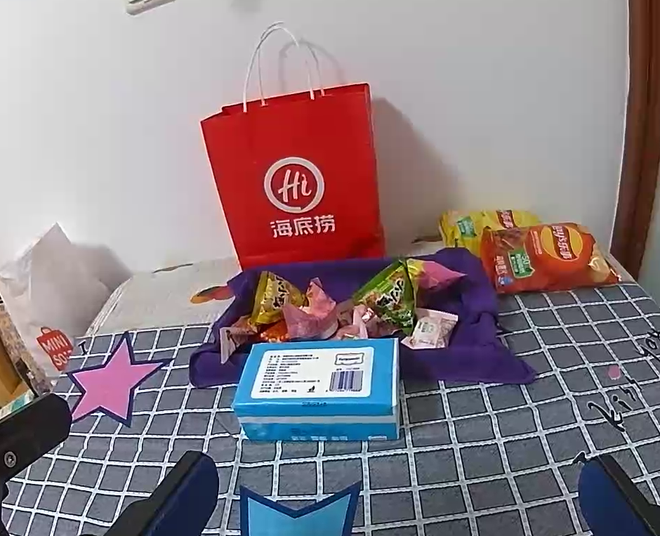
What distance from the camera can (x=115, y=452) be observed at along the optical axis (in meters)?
0.41

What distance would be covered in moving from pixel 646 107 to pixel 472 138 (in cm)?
32.3

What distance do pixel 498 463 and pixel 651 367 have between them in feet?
0.76

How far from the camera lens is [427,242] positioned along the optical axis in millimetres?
723

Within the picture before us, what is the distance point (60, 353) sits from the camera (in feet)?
2.37

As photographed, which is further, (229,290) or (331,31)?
(229,290)

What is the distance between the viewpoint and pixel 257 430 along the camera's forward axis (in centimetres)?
39.6

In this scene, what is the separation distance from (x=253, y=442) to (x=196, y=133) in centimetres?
50.7

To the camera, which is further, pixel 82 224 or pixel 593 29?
pixel 82 224

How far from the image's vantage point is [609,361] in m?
0.40

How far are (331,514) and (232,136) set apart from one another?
473 millimetres

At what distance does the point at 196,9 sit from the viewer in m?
0.57

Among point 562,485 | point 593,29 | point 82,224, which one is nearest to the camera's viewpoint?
point 562,485

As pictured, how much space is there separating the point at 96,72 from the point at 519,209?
792 mm

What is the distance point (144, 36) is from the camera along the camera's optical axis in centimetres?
59.4

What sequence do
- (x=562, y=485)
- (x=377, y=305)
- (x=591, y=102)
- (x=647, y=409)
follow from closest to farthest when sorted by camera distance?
(x=562, y=485) → (x=647, y=409) → (x=377, y=305) → (x=591, y=102)

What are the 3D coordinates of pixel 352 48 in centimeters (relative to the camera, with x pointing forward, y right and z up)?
(60.5, 2.2, 33.8)

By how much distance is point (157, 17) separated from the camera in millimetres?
579

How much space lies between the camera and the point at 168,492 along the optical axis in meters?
0.09

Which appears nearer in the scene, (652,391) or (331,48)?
(652,391)

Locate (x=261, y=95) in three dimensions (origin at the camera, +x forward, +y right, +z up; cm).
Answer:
(62.6, -11.1, 26.7)

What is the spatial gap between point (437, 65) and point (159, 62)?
44.3cm

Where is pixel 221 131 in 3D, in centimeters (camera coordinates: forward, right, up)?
(55.9, -15.1, 18.7)
